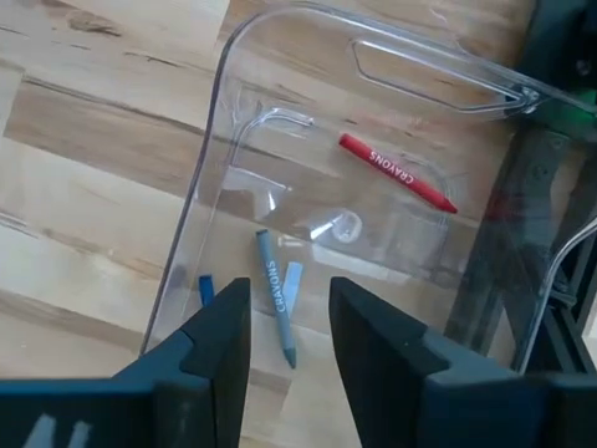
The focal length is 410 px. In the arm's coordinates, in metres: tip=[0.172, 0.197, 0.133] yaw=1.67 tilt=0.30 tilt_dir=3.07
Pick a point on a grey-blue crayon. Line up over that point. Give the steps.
Grey-blue crayon: pixel (263, 235)
Going straight down, the gripper lands at: (262, 239)
Gap right in the picture ≈ 0.000 m
Gap up in the picture ≈ 0.002 m
Picture right, in the arm's axes = (cos(yaw), sin(yaw)) = (cos(1.67), sin(1.67)) = (-0.099, 0.995)
Picture up, in the arm's axes = (-sin(yaw), cos(yaw)) = (-0.995, -0.099)
Move = gap right * picture right + gap up * picture up = 0.000 * (-0.099, 0.995) + 0.002 * (-0.995, -0.099) = (-0.002, 0.000) m
Target = tip + move = (0.172, 0.197) + (-0.002, 0.000) = (0.170, 0.197) m
Length of the move = sqrt((-0.002)^2 + 0.000^2) = 0.002 m
Already lined up (within 0.02 m)? 0.002 < 0.02, so yes
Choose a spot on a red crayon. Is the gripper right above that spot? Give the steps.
Red crayon: pixel (378, 161)
Going straight down, the gripper lands at: (262, 239)
Gap right in the picture ≈ 0.072 m
Gap up in the picture ≈ 0.049 m
Picture right, in the arm's axes = (cos(yaw), sin(yaw)) = (cos(1.67), sin(1.67)) = (-0.099, 0.995)
Picture up, in the arm's axes = (-sin(yaw), cos(yaw)) = (-0.995, -0.099)
Move = gap right * picture right + gap up * picture up = 0.072 * (-0.099, 0.995) + 0.049 * (-0.995, -0.099) = (-0.056, 0.067) m
Target = tip + move = (0.172, 0.197) + (-0.056, 0.067) = (0.116, 0.264) m
Length of the move = sqrt((-0.056)^2 + 0.067^2) = 0.087 m
Lined up (within 0.02 m)? 0.087 >= 0.02, so no
